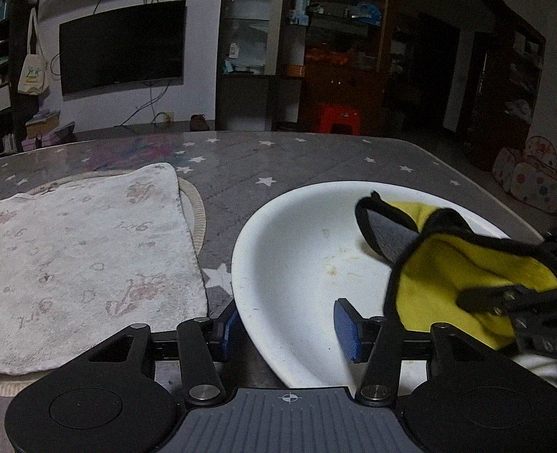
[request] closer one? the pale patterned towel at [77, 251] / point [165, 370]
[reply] Point [165, 370]
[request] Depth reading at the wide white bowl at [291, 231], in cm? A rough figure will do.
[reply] Approx. 20 cm
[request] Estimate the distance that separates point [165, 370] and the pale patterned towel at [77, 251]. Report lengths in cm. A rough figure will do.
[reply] Approx. 15 cm
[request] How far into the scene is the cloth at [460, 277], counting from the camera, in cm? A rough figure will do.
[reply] Approx. 15 cm
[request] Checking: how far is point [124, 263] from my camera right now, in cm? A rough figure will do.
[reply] Approx. 20 cm
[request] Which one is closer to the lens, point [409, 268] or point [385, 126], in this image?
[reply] Point [409, 268]
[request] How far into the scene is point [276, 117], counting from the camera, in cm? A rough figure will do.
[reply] Approx. 218 cm
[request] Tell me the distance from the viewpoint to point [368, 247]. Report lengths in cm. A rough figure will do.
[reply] Approx. 23 cm
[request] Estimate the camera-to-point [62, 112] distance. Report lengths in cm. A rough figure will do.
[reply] Approx. 180 cm
